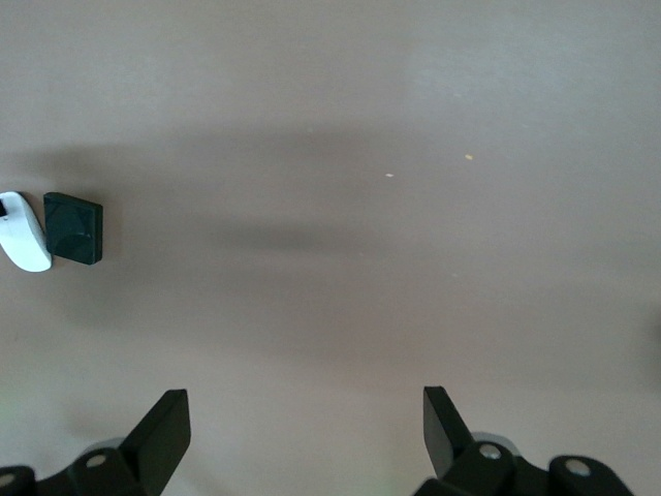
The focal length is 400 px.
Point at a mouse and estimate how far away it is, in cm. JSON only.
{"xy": [23, 245], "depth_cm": 52.7}
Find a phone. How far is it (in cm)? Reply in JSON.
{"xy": [74, 228], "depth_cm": 50.8}
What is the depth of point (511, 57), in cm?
37.2
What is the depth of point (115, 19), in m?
0.43
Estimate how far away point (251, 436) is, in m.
0.60
